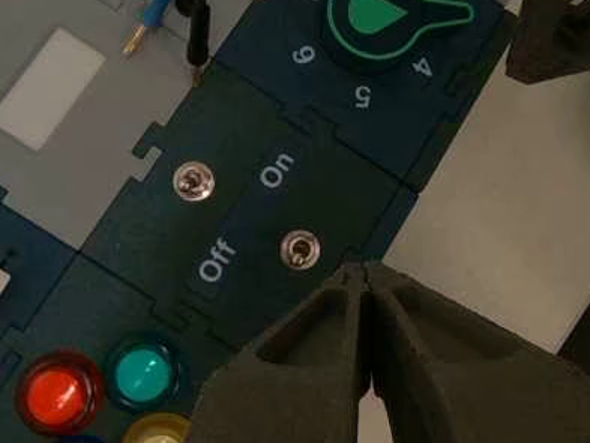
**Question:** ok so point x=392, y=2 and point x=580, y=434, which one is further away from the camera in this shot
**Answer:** point x=392, y=2

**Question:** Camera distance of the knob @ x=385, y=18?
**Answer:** approximately 26.9 cm

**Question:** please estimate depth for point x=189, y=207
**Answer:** approximately 27.8 cm

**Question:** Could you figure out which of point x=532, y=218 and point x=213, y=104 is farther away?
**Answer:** point x=532, y=218

